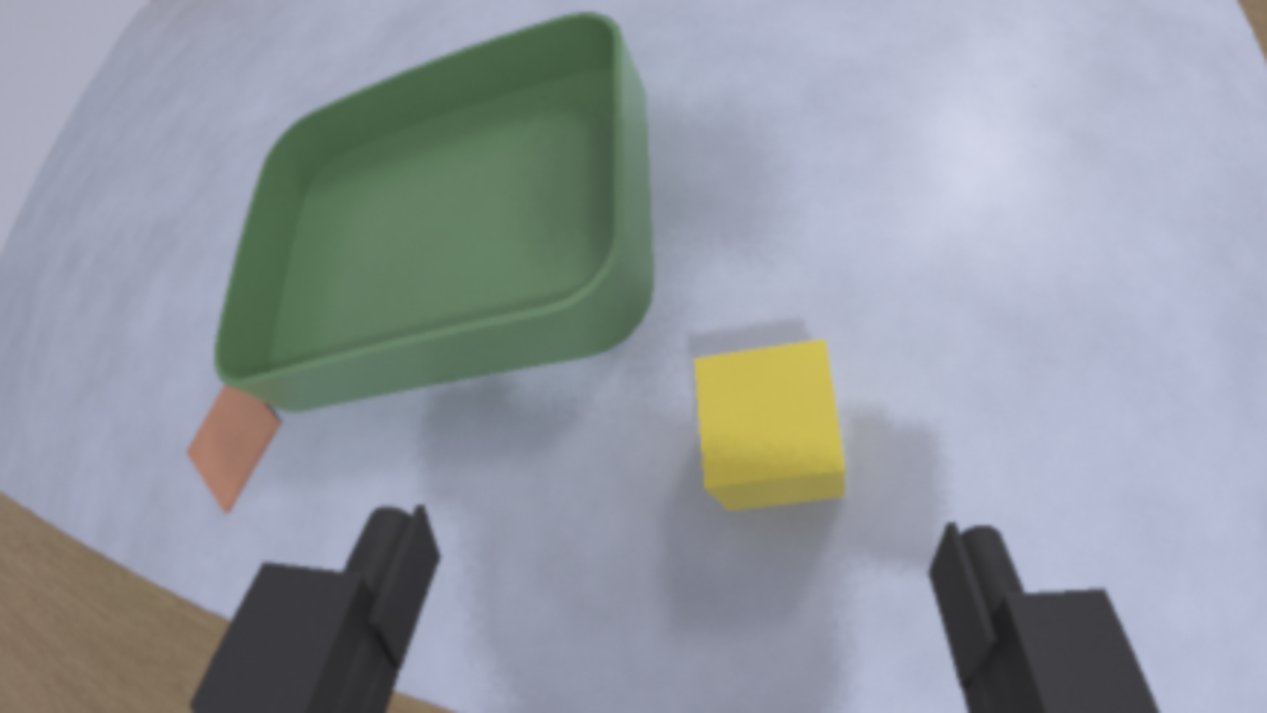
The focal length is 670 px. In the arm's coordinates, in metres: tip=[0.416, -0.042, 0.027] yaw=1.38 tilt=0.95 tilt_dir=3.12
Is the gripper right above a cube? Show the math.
Cube: pixel (769, 426)
Spot straight below the gripper: (750, 577)
Offset right in the picture: about 0.011 m
Offset up in the picture: about 0.040 m
Picture right, in the arm's axes = (cos(yaw), sin(yaw)) = (cos(1.38), sin(1.38)) = (0.190, 0.982)
Picture up, in the arm's axes = (-sin(yaw), cos(yaw)) = (-0.982, 0.190)
Move = offset right * picture right + offset up * picture up = 0.011 * (0.190, 0.982) + 0.040 * (-0.982, 0.190) = (-0.037, 0.018) m
New position = tip + move = (0.416, -0.042) + (-0.037, 0.018) = (0.379, -0.024) m
Length of the move = sqrt((-0.037)^2 + 0.018^2) = 0.041 m
Lined up (within 0.02 m)? 0.041 >= 0.02, so no
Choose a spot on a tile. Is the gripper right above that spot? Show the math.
Tile: pixel (233, 444)
Spot straight below the gripper: (750, 577)
Offset right in the picture: about -0.260 m
Offset up in the picture: about 0.053 m
Picture right, in the arm's axes = (cos(yaw), sin(yaw)) = (cos(1.38), sin(1.38)) = (0.190, 0.982)
Picture up, in the arm's axes = (-sin(yaw), cos(yaw)) = (-0.982, 0.190)
Move = offset right * picture right + offset up * picture up = -0.260 * (0.190, 0.982) + 0.053 * (-0.982, 0.190) = (-0.101, -0.245) m
New position = tip + move = (0.416, -0.042) + (-0.101, -0.245) = (0.315, -0.287) m
Length of the move = sqrt((-0.101)^2 + (-0.245)^2) = 0.265 m
Lined up (within 0.02 m)? 0.265 >= 0.02, so no
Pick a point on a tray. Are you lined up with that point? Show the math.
Tray: pixel (447, 224)
Spot straight below the gripper: (750, 577)
Offset right in the picture: about -0.141 m
Offset up in the picture: about 0.156 m
Picture right, in the arm's axes = (cos(yaw), sin(yaw)) = (cos(1.38), sin(1.38)) = (0.190, 0.982)
Picture up, in the arm's axes = (-sin(yaw), cos(yaw)) = (-0.982, 0.190)
Move = offset right * picture right + offset up * picture up = -0.141 * (0.190, 0.982) + 0.156 * (-0.982, 0.190) = (-0.180, -0.109) m
New position = tip + move = (0.416, -0.042) + (-0.180, -0.109) = (0.236, -0.151) m
Length of the move = sqrt((-0.180)^2 + (-0.109)^2) = 0.210 m
Lined up (within 0.02 m)? 0.210 >= 0.02, so no
